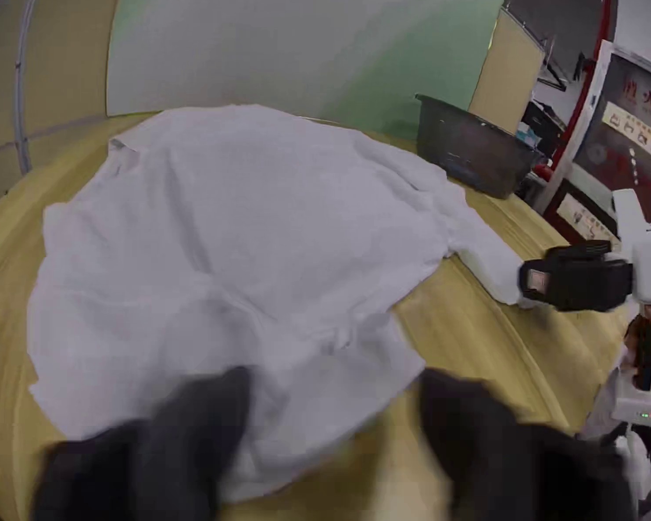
(1) Looking at this photo, what's the depth of the spot at pixel (530, 141)? [centimeters] Round it.
Solution: 134
(2) which one closer to camera, the spot at pixel (533, 166) or the spot at pixel (488, 369)?
Solution: spot at pixel (488, 369)
(3) what is the distance from camera to the spot at pixel (429, 121) minus the distance to the spot at pixel (482, 370)
[centimeters] Round it.
Solution: 36
(4) What is the depth value of the spot at pixel (420, 330)? [centimeters] Round it.
Solution: 16
(5) please estimate depth for the spot at pixel (525, 190)
[centimeters] Round it.
Solution: 116
